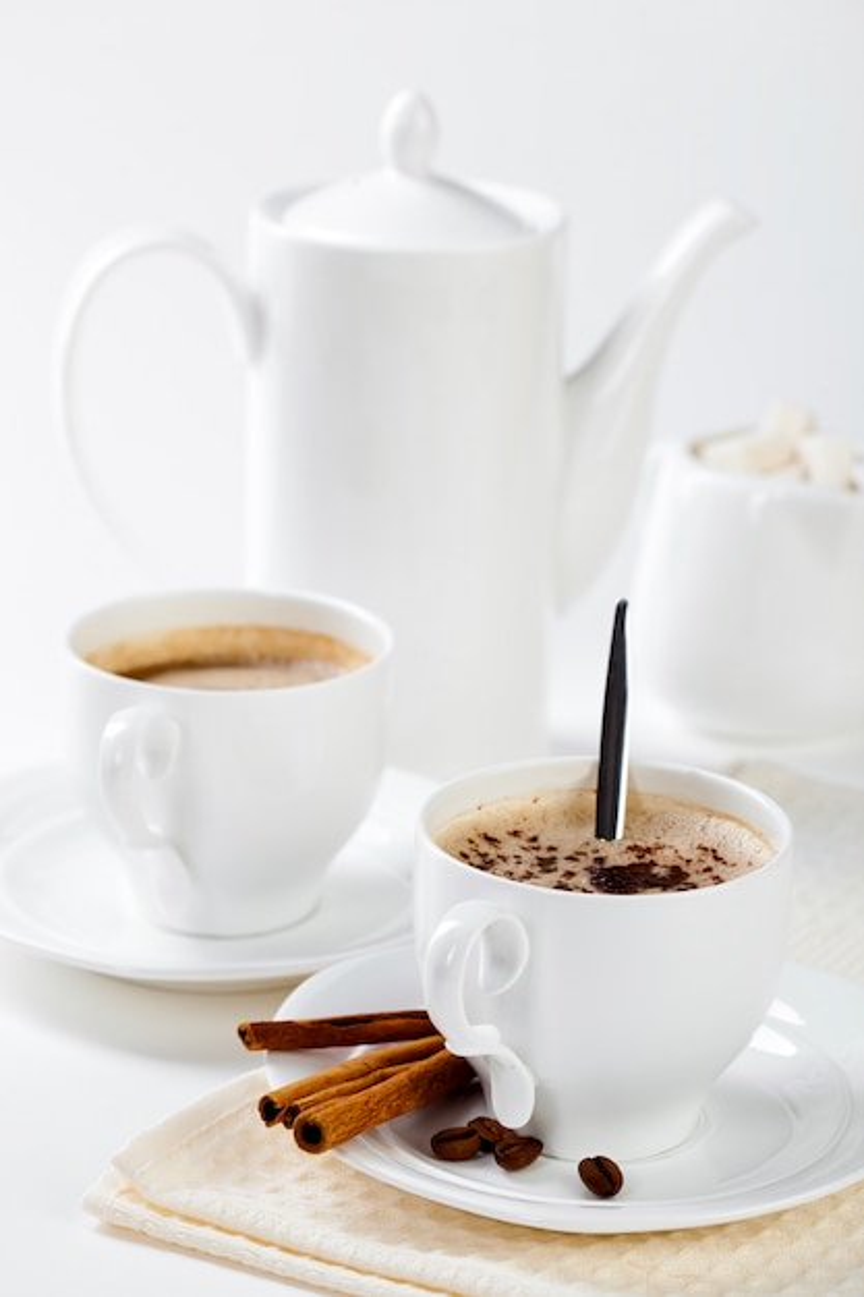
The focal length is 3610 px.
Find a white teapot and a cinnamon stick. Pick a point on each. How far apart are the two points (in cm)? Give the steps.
White teapot: at (429, 421), depth ≈ 107.8 cm
Cinnamon stick: at (336, 1030), depth ≈ 86.3 cm
Offset in the image plane ≈ 16.1 cm
Depth offset = 107.8 − 86.3 = 21.5 cm
Distance = √(offset in the image plane² + depth offset²) = √(16.1² + 21.5²) = 26.9 cm
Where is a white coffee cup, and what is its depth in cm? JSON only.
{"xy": [599, 970], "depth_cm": 81.3}
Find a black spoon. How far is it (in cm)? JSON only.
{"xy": [614, 736], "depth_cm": 86.4}
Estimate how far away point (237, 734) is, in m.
0.928
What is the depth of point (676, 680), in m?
1.151
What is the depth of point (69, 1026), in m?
0.935
